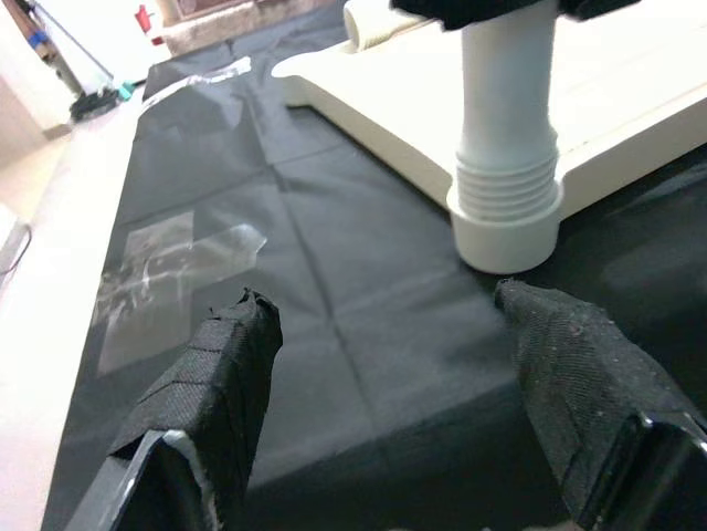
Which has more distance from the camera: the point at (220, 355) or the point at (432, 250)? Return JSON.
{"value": "point at (432, 250)"}
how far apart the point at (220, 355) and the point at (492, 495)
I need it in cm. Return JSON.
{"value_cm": 17.8}
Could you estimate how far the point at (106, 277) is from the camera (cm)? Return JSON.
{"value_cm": 33.2}
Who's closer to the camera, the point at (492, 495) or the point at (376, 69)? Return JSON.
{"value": "point at (492, 495)"}
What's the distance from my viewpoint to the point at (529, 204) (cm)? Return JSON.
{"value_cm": 21.0}
